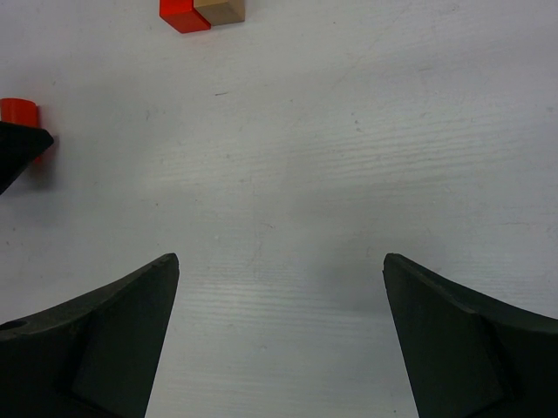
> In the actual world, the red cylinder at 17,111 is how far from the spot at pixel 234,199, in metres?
0.201m
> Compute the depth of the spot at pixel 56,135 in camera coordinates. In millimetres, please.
285mm
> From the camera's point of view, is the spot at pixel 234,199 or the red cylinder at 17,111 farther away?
the red cylinder at 17,111
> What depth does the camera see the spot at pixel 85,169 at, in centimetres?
27.4cm
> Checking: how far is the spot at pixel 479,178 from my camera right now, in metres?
0.184m
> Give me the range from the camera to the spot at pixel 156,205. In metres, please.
0.252m
